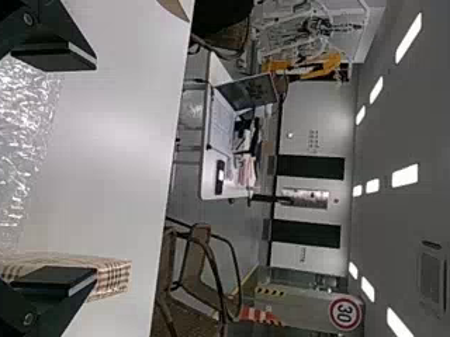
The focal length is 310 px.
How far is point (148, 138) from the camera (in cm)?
55.0
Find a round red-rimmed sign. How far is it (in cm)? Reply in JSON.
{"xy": [343, 308], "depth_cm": 438.5}
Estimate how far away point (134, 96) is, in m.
0.497
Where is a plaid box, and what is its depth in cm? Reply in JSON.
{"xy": [13, 266], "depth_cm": 23.0}
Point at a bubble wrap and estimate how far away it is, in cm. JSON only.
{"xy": [18, 89], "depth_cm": 26.7}
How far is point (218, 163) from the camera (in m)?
1.348
